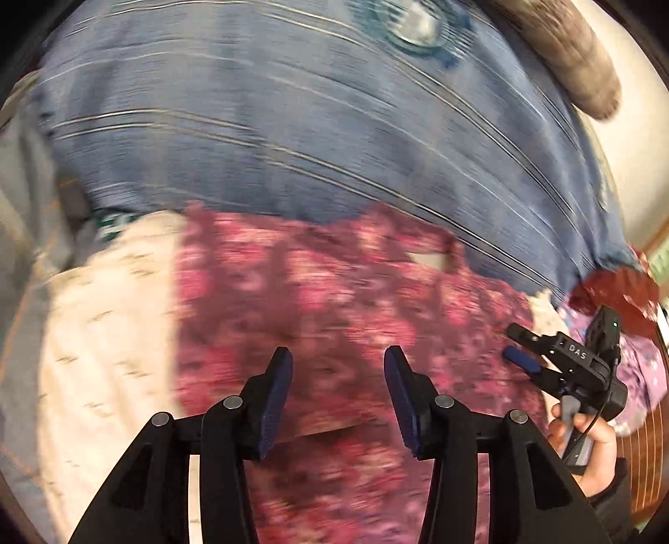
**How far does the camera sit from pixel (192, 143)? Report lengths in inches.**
approximately 8.9 in

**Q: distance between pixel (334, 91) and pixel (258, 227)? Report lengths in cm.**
approximately 15.7 cm

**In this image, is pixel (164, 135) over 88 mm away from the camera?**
yes

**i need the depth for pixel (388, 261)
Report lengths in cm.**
approximately 29.0 cm

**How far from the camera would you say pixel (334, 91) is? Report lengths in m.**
approximately 0.201 m

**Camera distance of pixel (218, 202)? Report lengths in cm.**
approximately 27.1 cm

